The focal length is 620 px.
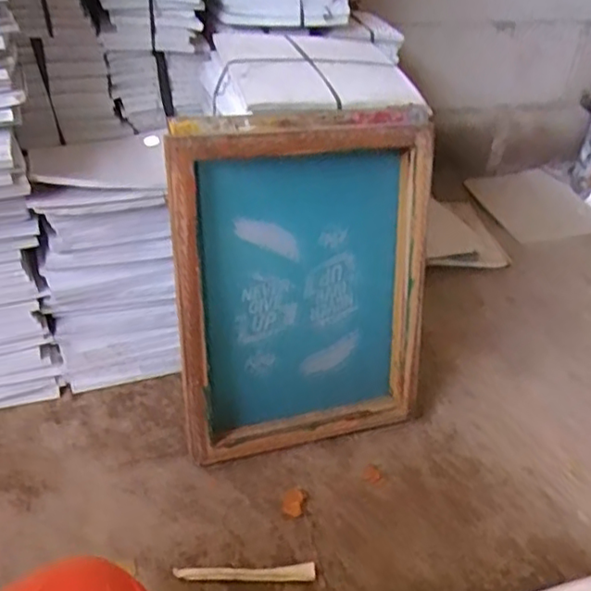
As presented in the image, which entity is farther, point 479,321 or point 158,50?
point 479,321

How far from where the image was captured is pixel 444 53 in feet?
4.29

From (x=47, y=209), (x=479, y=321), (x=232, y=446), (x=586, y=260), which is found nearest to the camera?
(x=47, y=209)

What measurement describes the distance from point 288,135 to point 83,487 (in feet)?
1.75

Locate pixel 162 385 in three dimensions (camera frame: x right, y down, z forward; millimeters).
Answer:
(-209, 142, 979)

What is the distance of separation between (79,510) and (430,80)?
1075 mm

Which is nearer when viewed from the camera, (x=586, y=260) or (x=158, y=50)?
(x=158, y=50)

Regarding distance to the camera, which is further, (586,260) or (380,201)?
(586,260)

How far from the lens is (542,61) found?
138.8cm

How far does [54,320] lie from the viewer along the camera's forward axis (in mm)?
904

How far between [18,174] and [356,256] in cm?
43.8

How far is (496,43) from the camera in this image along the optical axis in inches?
52.33

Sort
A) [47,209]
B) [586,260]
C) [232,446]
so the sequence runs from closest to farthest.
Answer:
[47,209] < [232,446] < [586,260]

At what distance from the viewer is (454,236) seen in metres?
1.25

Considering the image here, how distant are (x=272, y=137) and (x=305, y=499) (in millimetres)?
475

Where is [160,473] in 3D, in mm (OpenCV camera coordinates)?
(-184, 244, 853)

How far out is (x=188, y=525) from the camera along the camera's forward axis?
2.620 ft

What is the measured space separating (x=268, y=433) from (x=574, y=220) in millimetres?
931

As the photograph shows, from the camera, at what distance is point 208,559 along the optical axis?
76.0cm

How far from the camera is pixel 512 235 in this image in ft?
4.48

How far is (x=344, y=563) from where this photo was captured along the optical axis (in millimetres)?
780

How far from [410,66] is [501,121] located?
11.92 inches

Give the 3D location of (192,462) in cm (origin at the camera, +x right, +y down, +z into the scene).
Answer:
(-14.5, 23.4, 87.4)
